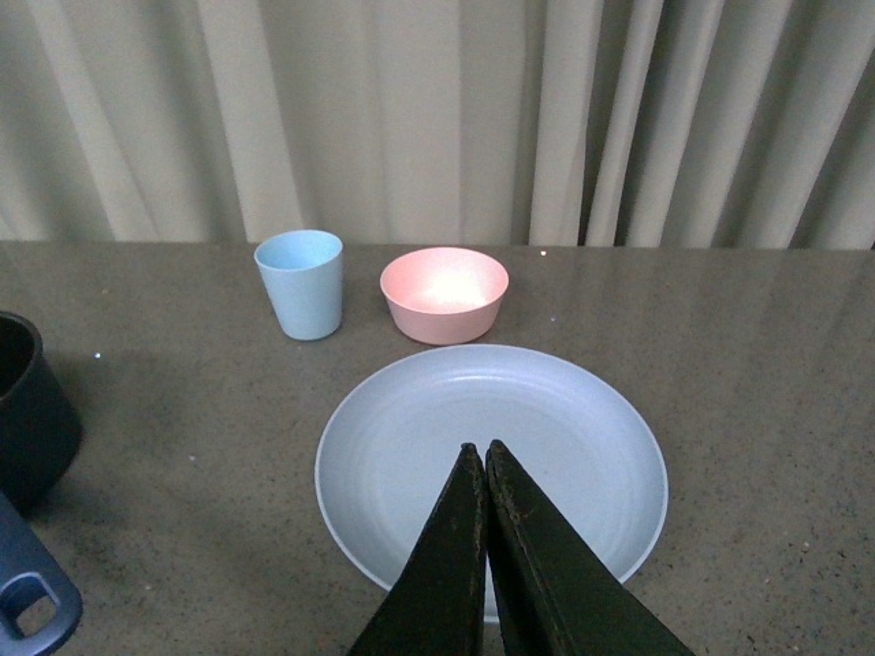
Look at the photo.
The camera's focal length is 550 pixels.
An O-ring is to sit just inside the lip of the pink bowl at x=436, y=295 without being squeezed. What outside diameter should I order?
~11 cm
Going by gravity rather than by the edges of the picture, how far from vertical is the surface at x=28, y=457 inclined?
~2°
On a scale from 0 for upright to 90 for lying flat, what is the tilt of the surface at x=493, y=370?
~43°
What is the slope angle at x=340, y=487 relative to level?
~37°
